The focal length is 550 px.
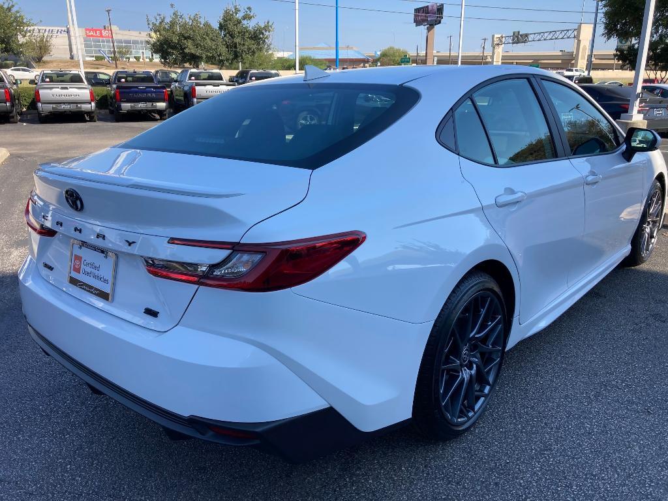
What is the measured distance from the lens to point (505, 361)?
131 inches

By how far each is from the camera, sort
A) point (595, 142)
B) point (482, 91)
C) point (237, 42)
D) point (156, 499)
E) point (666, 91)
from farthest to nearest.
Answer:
point (237, 42)
point (666, 91)
point (595, 142)
point (482, 91)
point (156, 499)

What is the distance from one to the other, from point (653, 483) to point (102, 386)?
2249 mm

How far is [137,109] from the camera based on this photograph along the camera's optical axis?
18906mm

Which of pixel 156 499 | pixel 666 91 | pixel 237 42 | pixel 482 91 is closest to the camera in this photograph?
pixel 156 499

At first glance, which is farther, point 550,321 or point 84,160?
point 550,321

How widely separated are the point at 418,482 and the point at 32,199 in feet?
6.84

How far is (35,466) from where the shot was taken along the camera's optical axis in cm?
242

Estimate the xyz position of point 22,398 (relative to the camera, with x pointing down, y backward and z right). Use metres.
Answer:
(0.78, -2.93, -1.65)

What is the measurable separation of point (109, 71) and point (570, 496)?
5917 cm

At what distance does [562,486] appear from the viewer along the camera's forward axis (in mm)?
2281

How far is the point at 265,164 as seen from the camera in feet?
6.86

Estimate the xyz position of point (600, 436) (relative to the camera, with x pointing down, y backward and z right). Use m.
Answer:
(0.88, -2.60, 1.26)

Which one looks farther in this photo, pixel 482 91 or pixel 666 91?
pixel 666 91

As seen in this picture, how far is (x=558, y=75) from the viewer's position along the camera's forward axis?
11.5 feet

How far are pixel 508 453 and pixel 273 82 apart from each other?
2258 mm

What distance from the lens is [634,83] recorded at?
420 inches

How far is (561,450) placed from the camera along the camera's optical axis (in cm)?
251

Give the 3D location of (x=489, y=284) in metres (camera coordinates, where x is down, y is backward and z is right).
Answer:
(0.15, -2.45, 0.69)

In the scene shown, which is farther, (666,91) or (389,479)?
(666,91)

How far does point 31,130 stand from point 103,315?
17.3 meters

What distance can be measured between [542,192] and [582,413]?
44.7 inches

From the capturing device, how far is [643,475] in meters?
2.34
